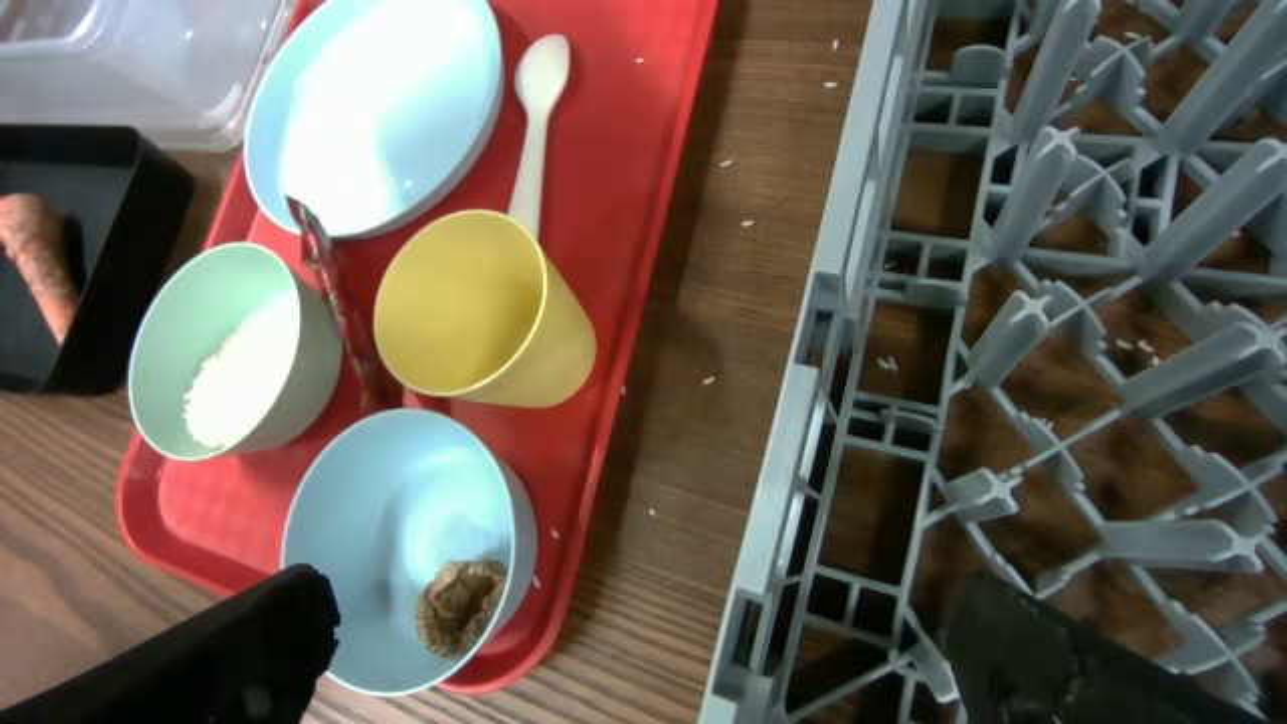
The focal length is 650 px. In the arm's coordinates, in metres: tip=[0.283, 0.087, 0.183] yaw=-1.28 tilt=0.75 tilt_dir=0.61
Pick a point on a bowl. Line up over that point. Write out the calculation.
Bowl: at (238, 280)
Where the gripper would land: (733, 573)
Gap right in the picture ≈ -0.290 m
Gap up in the picture ≈ 0.150 m
Picture right, in the arm's axes = (cos(yaw), sin(yaw)) = (cos(-1.28), sin(-1.28)) = (0.287, -0.958)
Picture up, in the arm's axes = (-sin(yaw), cos(yaw)) = (0.958, 0.287)
Move = gap right × picture right + gap up × picture up = -0.290 × (0.287, -0.958) + 0.150 × (0.958, 0.287) = (0.060, 0.321) m
Target = tip + move = (0.283, 0.087) + (0.060, 0.321) = (0.343, 0.408) m
Length of the move = √(0.060² + 0.321²) = 0.327 m
Lined up already (within 0.02 m)? 0.327 ≥ 0.02, so no
